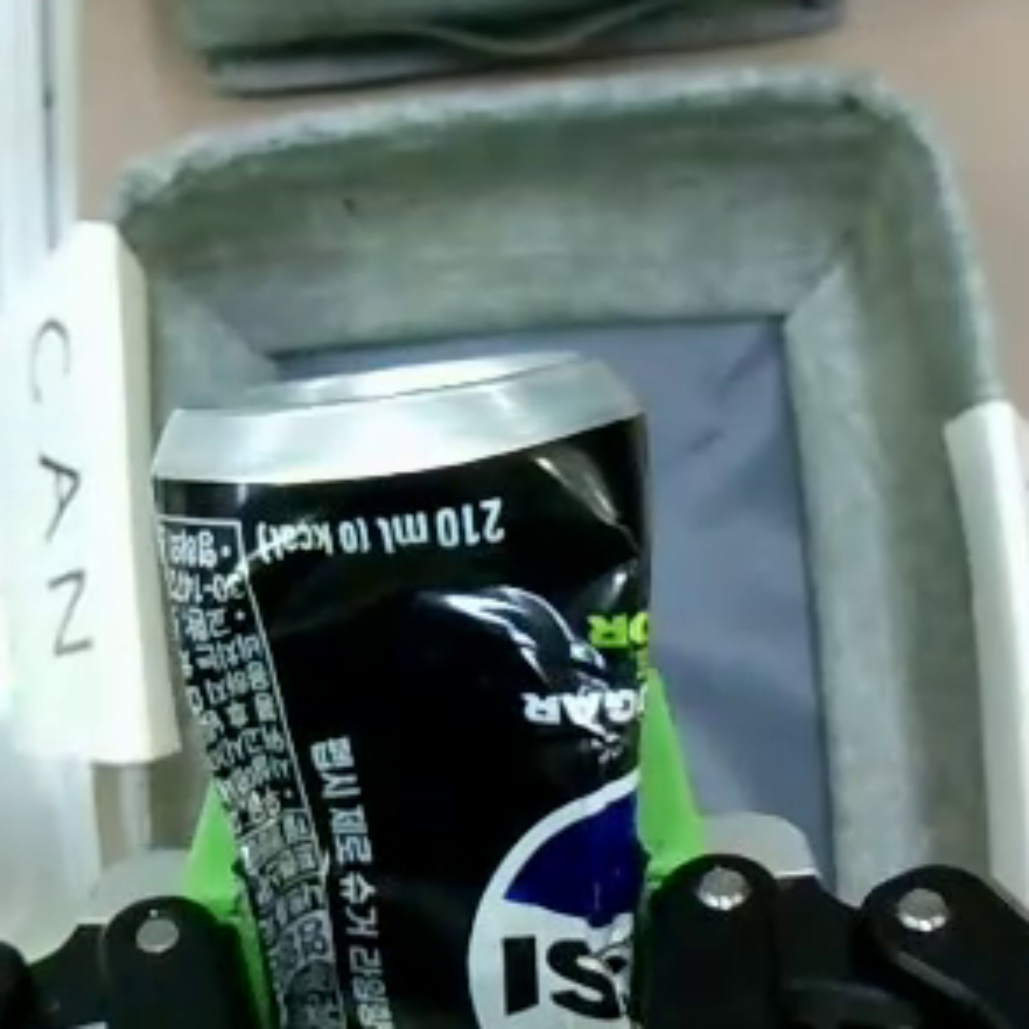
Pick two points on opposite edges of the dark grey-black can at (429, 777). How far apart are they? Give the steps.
Physical span: about 4.3 cm
Opposite edges: (222, 806), (669, 744)
Apparent span = sqrt((669 - 222)^2 + (806 - 744)^2) = 451 px
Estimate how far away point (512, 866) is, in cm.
11.1
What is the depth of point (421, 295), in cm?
38.4
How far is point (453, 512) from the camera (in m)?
0.105
